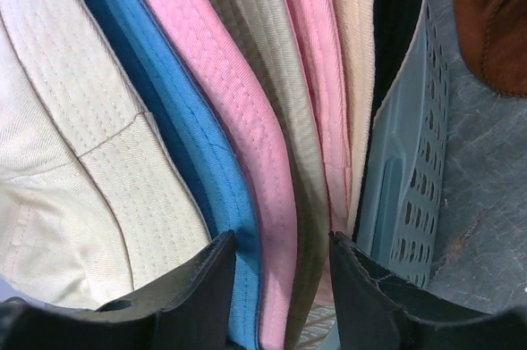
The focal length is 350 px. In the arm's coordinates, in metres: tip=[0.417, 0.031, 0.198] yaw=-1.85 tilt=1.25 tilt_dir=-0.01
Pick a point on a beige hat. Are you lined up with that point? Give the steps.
Beige hat: at (100, 216)
Spot straight below the gripper: (281, 243)
Offset right in the image ≈ -0.076 m
Offset up in the image ≈ 0.016 m
Image right, in the arm's axes = (cos(yaw), sin(yaw)) = (cos(-1.85), sin(-1.85)) = (-0.276, -0.961)
Image up, in the arm's axes = (-sin(yaw), cos(yaw)) = (0.961, -0.276)
Move = offset right × image right + offset up × image up = -0.076 × (-0.276, -0.961) + 0.016 × (0.961, -0.276) = (0.036, 0.069) m
Goal = tip + move = (0.417, 0.031) + (0.036, 0.069) = (0.453, 0.100) m
Distance to move = √(0.036² + 0.069²) = 0.078 m
Lined up (within 0.02 m)? 0.078 ≥ 0.02, so no
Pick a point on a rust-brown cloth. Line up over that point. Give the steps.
Rust-brown cloth: at (514, 30)
Spot straight below the gripper: (281, 243)
Offset right in the image ≈ 0.095 m
Offset up in the image ≈ 0.176 m
Image right, in the arm's axes = (cos(yaw), sin(yaw)) = (cos(-1.85), sin(-1.85)) = (-0.276, -0.961)
Image up, in the arm's axes = (-sin(yaw), cos(yaw)) = (0.961, -0.276)
Move = offset right × image right + offset up × image up = 0.095 × (-0.276, -0.961) + 0.176 × (0.961, -0.276) = (0.143, -0.140) m
Goal = tip + move = (0.417, 0.031) + (0.143, -0.140) = (0.560, -0.109) m
Distance to move = √(0.143² + (-0.140)²) = 0.200 m
Lined up before moving (within 0.02 m)? 0.200 ≥ 0.02, so no
